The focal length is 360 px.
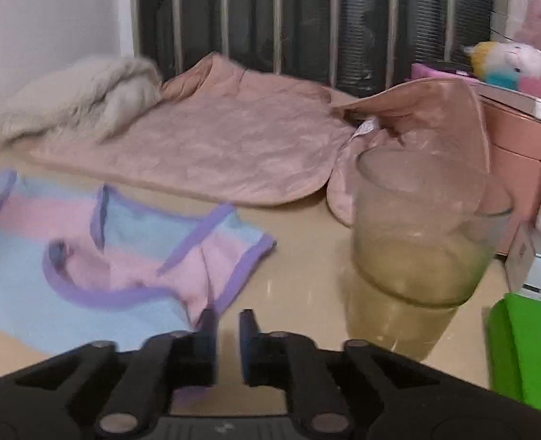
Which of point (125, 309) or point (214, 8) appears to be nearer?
point (125, 309)

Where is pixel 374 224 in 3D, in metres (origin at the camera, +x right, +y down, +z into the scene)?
(0.052, 0.002, 0.174)

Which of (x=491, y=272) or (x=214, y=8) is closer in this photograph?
(x=491, y=272)

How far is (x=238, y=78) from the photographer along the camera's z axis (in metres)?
0.823

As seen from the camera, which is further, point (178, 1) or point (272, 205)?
point (178, 1)

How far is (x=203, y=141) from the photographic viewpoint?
0.519 m

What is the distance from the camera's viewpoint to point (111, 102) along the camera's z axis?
0.544 meters

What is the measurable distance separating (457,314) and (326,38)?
760 mm

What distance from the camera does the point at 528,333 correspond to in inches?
6.65

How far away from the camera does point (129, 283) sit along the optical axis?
24.5 cm

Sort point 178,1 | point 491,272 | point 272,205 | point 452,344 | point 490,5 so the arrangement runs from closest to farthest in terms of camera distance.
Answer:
point 452,344 < point 491,272 < point 272,205 < point 490,5 < point 178,1

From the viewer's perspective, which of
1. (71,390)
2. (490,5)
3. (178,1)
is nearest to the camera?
(71,390)

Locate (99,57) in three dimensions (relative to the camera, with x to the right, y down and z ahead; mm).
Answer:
(-370, -370, 680)

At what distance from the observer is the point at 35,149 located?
1.702ft

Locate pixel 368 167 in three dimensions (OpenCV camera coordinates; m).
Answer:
(0.052, -0.028, 0.185)

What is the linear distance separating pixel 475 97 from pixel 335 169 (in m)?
0.167

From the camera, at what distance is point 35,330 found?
19.4cm

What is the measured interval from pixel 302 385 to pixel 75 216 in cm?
31.9

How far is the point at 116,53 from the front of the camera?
3.174 feet

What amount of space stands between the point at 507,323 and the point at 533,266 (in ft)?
0.248

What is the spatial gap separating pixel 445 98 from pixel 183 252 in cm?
40.5

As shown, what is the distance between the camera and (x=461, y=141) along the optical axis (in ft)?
1.116

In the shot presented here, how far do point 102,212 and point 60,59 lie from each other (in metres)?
0.710
